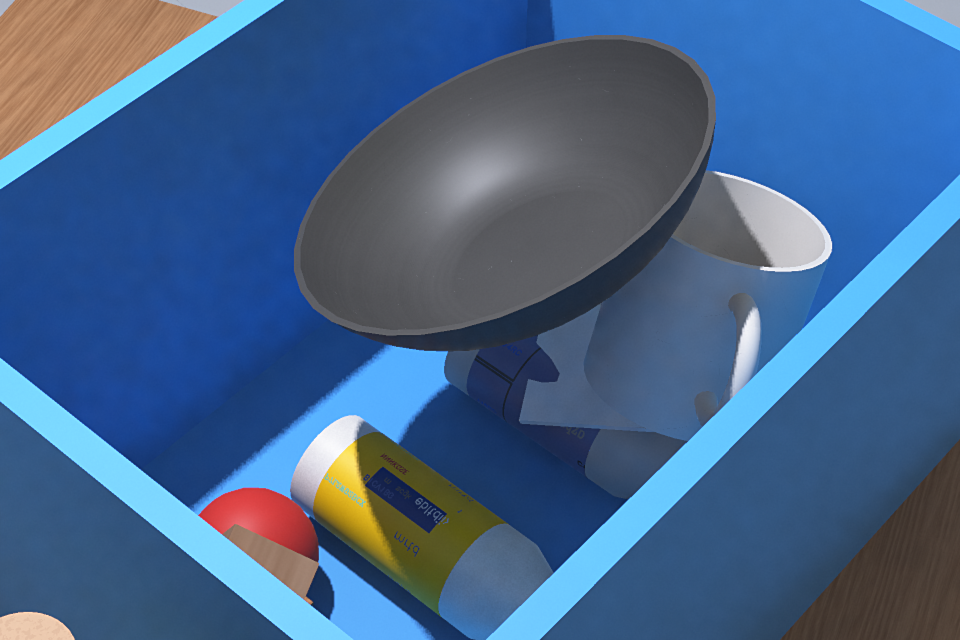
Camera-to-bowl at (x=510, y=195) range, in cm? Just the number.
81.6
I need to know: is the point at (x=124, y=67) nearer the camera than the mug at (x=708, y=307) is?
no
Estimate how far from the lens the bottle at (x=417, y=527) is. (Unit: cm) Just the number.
82.0
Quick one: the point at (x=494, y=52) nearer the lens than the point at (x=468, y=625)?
no
